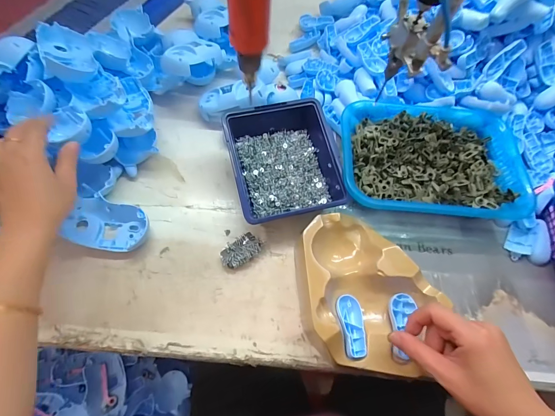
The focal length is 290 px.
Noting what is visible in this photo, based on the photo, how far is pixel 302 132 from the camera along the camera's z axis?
454mm

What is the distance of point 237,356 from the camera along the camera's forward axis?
34.4 centimetres

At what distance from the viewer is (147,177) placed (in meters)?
0.440

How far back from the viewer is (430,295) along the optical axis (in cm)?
34.1

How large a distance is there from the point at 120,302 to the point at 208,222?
0.148 meters

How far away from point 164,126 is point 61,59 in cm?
15.9

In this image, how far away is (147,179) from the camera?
43.9 cm

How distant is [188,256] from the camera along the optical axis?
1.293ft

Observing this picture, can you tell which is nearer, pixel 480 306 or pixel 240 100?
pixel 480 306

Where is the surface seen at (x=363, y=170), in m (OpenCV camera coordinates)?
(0.126, -0.055, 0.429)

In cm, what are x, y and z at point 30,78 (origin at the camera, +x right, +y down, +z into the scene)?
(-33.0, -17.3, 38.4)

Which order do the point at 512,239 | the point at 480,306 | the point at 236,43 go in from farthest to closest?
the point at 512,239 → the point at 480,306 → the point at 236,43

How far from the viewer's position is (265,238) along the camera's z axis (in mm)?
411

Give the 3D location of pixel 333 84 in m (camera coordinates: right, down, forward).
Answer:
(0.095, -0.211, 0.498)

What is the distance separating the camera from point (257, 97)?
1.502 feet

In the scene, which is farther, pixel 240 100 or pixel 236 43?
pixel 240 100

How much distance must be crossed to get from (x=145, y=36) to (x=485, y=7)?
21.47 inches

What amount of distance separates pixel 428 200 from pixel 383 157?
85 millimetres

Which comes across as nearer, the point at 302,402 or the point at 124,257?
the point at 124,257

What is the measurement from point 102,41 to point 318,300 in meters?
0.526

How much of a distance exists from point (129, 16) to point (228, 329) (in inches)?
21.93

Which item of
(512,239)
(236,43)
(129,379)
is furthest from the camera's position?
(129,379)

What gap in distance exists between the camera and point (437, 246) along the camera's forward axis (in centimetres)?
41.8
